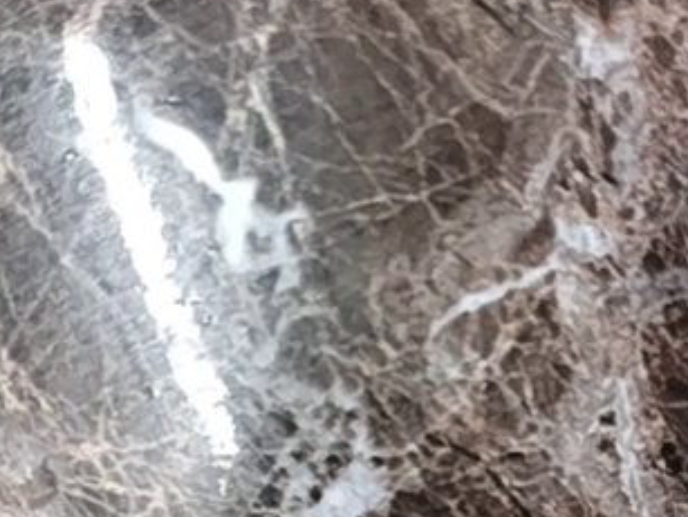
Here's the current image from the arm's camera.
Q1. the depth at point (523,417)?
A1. Approx. 102 mm

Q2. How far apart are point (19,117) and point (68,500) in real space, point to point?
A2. Approx. 58 mm

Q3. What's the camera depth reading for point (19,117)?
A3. Approx. 104 mm

